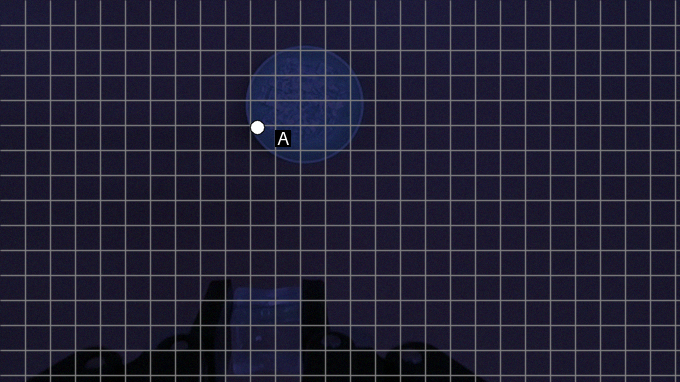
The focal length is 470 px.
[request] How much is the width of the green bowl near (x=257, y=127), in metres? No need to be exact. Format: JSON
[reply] {"result_m": 0.14}
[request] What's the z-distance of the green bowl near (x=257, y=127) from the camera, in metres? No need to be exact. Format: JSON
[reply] {"result_m": 0.55}
